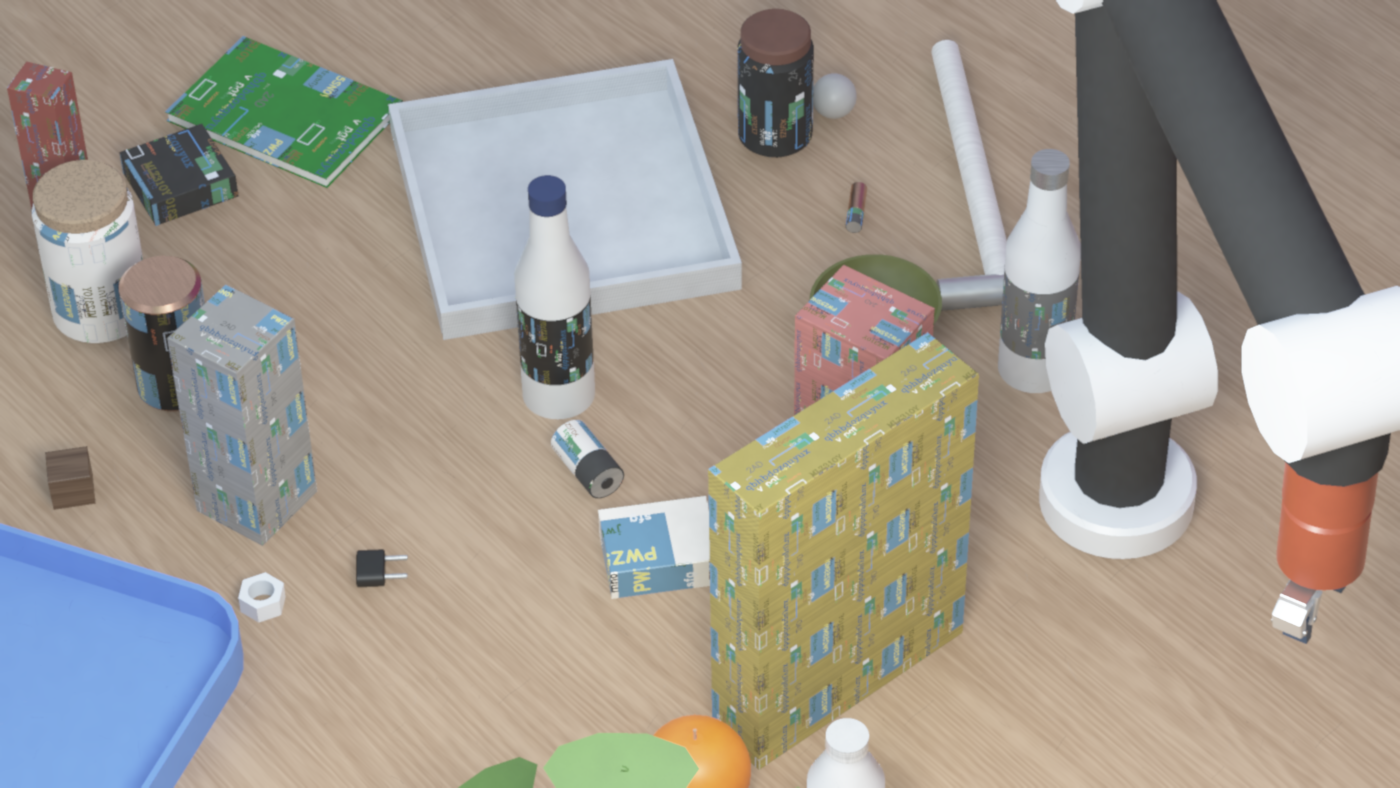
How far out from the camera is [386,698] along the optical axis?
2.75 m

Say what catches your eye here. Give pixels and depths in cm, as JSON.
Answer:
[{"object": "box", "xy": [179, 174], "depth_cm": 312.2}, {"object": "battery", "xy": [856, 207], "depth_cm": 310.2}]

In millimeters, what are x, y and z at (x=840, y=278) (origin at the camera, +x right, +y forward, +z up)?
(110, 2827, 90)

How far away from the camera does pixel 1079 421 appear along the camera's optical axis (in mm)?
2760

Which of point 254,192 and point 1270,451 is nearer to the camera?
point 1270,451

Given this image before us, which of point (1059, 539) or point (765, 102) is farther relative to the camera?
point (765, 102)

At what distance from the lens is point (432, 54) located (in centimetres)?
326.7

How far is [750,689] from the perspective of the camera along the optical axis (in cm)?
264.4

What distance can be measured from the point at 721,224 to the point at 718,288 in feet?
0.19

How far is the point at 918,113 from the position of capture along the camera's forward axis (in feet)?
10.51

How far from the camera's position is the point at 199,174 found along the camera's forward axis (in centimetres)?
312.2

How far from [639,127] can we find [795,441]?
71.7cm

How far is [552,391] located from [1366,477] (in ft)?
2.53

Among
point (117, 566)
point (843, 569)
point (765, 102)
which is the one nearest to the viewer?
point (843, 569)

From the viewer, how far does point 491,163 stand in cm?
316.2

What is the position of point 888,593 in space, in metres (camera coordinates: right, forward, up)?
(0.140, 2.679, -0.148)

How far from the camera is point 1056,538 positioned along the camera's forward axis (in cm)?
285.8

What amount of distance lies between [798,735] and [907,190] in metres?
0.61
